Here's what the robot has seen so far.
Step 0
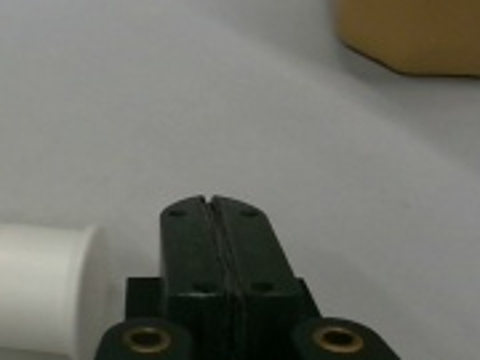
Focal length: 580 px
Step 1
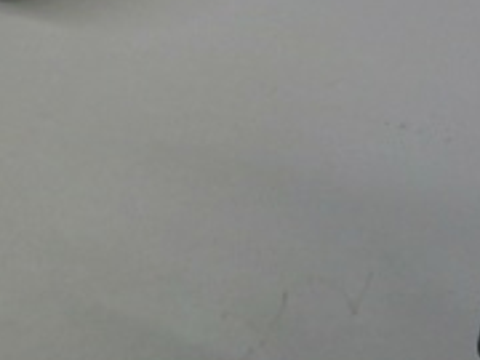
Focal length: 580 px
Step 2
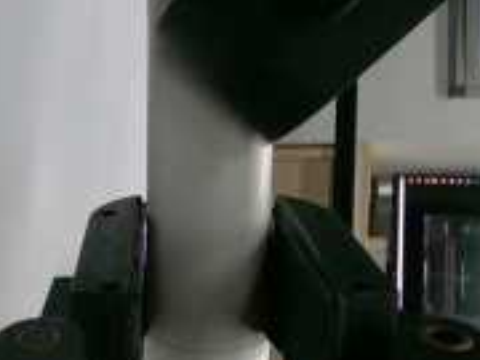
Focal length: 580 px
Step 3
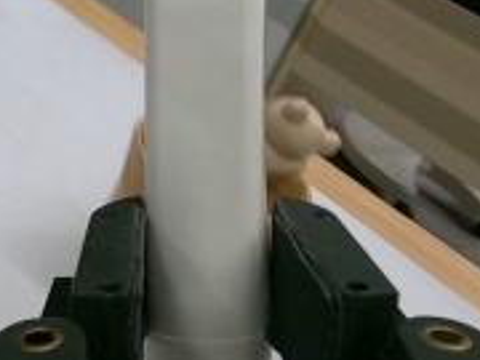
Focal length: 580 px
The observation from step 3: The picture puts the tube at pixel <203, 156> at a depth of 8 cm.
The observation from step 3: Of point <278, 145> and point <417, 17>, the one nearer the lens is point <278, 145>.
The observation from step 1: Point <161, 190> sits 19 cm from the camera.
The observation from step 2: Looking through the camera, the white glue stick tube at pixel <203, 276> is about 9 cm away.
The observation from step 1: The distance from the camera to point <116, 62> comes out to 23 cm.
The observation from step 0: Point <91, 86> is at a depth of 16 cm.
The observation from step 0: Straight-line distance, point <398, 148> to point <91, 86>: 8 cm.
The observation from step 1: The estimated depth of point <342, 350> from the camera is 15 cm.
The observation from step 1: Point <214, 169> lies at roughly 19 cm from the camera.
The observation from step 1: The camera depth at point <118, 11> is 25 cm.
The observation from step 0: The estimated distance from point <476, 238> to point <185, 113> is 8 cm.
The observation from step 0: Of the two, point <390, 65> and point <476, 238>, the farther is point <390, 65>.
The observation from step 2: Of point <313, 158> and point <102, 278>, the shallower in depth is point <102, 278>.
